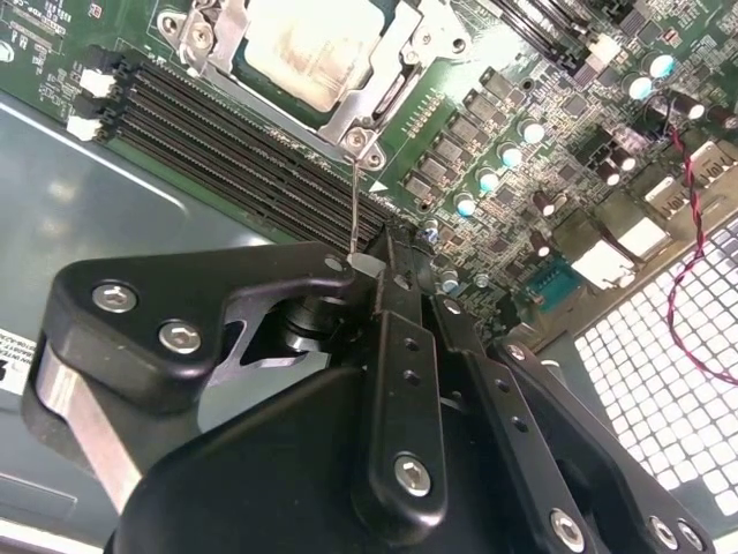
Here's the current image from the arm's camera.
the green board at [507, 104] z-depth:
18.4 centimetres
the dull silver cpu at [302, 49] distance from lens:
16.7 centimetres
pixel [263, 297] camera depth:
9.2 centimetres
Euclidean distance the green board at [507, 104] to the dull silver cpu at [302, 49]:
8.3 centimetres
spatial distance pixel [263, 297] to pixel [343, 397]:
2.7 centimetres
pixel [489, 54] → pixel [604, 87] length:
4.9 centimetres
